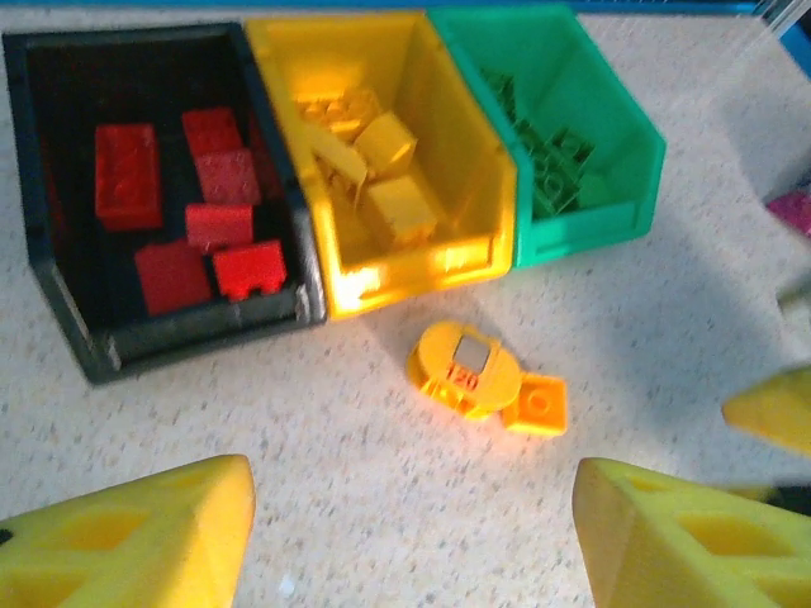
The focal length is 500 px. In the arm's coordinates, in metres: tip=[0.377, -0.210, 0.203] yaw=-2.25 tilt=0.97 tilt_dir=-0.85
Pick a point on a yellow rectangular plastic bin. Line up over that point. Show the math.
Yellow rectangular plastic bin: pixel (428, 228)
Spot straight below the gripper: (323, 530)
Error right in the image ≈ 0.048 m
Error up in the image ≈ 0.173 m
Image right, in the arm's axes = (cos(yaw), sin(yaw)) = (cos(-2.25), sin(-2.25)) = (-0.628, -0.778)
Image up, in the arm's axes = (-sin(yaw), cos(yaw)) = (0.778, -0.628)
Move = error right × image right + error up × image up = 0.048 × (-0.628, -0.778) + 0.173 × (0.778, -0.628) = (0.104, -0.146) m
Goal = tip + move = (0.377, -0.210) + (0.104, -0.146) = (0.481, -0.356) m
Length of the move = √(0.104² + (-0.146)²) = 0.179 m
Lined up already (within 0.02 m)? 0.179 ≥ 0.02, so no
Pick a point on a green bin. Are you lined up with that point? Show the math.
Green bin: pixel (584, 145)
Spot straight below the gripper: (323, 530)
Error right in the image ≈ 0.163 m
Error up in the image ≈ 0.257 m
Image right, in the arm's axes = (cos(yaw), sin(yaw)) = (cos(-2.25), sin(-2.25)) = (-0.628, -0.778)
Image up, in the arm's axes = (-sin(yaw), cos(yaw)) = (0.778, -0.628)
Move = error right × image right + error up × image up = 0.163 × (-0.628, -0.778) + 0.257 × (0.778, -0.628) = (0.098, -0.288) m
Goal = tip + move = (0.377, -0.210) + (0.098, -0.288) = (0.475, -0.498) m
Length of the move = √(0.098² + (-0.288)²) = 0.304 m
Lined up (within 0.02 m)? 0.304 ≥ 0.02, so no
